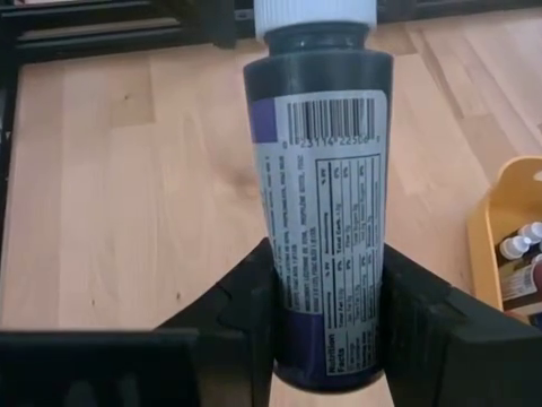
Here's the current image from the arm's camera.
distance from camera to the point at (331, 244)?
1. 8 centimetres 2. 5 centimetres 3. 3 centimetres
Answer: 1.
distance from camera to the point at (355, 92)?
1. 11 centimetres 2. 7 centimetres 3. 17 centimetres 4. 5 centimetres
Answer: 2.
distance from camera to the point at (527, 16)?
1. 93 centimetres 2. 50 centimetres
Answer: 2.
